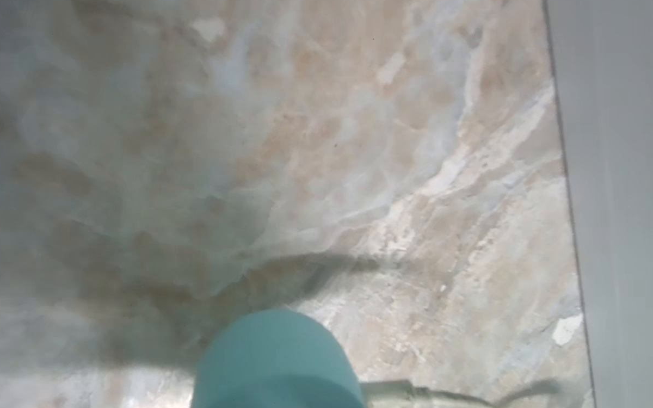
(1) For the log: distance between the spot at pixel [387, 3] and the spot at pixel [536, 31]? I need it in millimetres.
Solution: about 59 millimetres
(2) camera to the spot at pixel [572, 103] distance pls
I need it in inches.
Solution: about 5.6 inches
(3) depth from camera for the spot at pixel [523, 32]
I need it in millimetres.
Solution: about 139 millimetres
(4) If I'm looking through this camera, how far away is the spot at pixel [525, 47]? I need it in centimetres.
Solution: about 14.1 centimetres
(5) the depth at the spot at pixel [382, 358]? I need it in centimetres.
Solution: about 14.3 centimetres
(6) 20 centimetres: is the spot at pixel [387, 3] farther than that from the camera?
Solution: no
